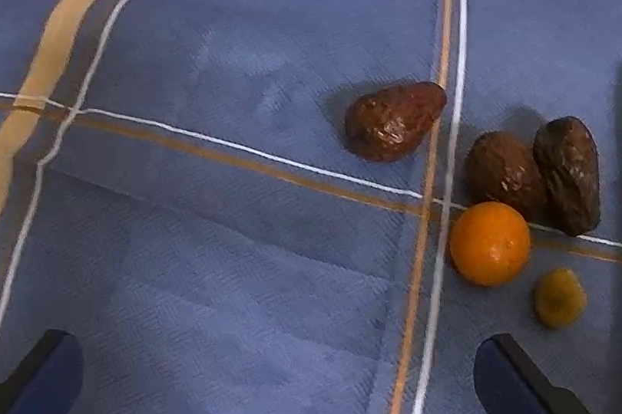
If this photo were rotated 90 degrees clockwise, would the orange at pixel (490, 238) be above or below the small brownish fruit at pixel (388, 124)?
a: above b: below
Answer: b
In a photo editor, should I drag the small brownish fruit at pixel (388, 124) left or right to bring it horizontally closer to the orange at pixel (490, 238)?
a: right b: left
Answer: a
